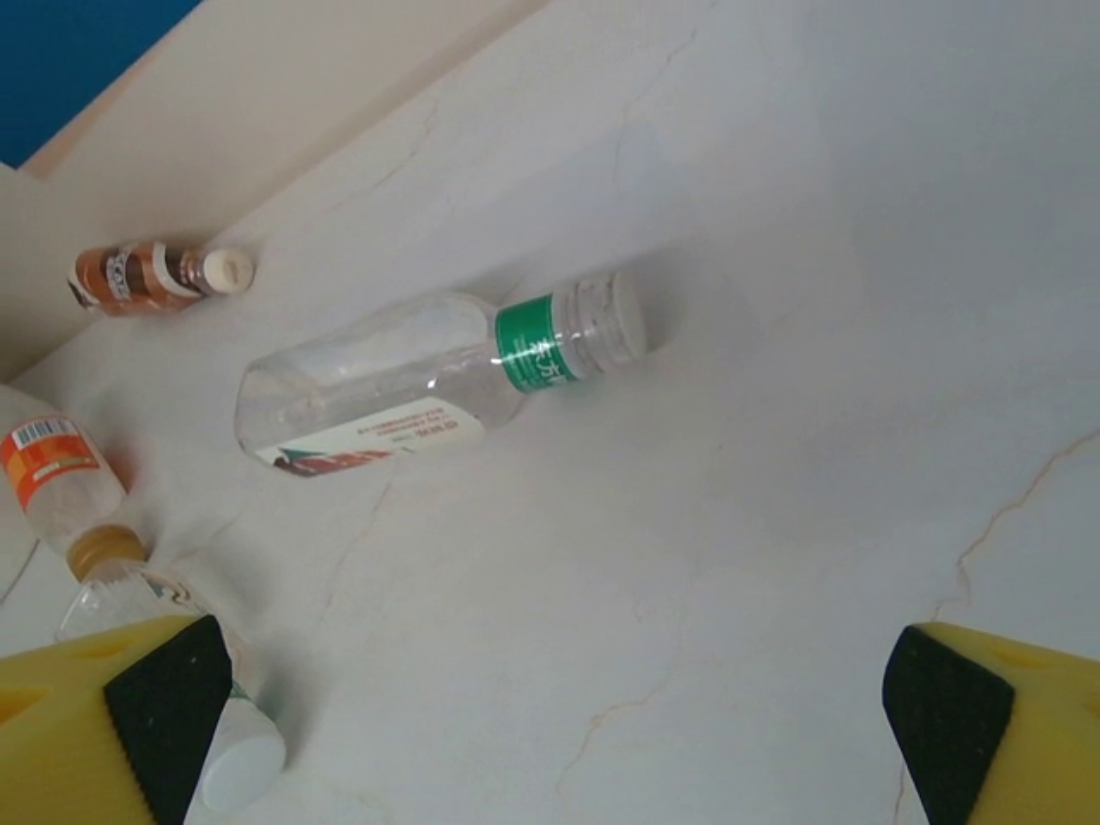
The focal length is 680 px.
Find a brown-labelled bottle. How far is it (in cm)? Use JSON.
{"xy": [140, 279], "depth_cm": 51.5}
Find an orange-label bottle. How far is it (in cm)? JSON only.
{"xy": [43, 447], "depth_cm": 47.0}
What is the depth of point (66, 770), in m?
0.07
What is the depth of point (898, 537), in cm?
22.8
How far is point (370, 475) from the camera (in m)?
0.37
